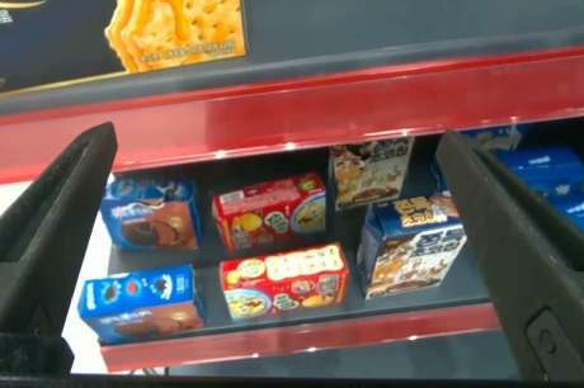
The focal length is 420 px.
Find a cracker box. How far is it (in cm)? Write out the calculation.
Pixel: (282, 282)
Endpoints: (224, 292), (348, 271)
Apparent size = sqrt((348 - 224)^2 + (292 - 271)^2) = 126 px
True size ≈ 14.1 cm
Depth = focal length * true size / apparent size = 420 * 14.1 / 126 = 47.0 cm
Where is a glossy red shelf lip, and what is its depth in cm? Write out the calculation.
Pixel: (419, 98)
Endpoints: (241, 86), (250, 154)
Apparent size = sqrt((250 - 241)^2 + (154 - 86)^2) = 69 px
True size ≈ 3.9 cm
Depth = focal length * true size / apparent size = 420 * 3.9 / 69 = 23.7 cm
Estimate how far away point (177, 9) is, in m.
0.211
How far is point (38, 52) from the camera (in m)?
0.218
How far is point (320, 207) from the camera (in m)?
0.544
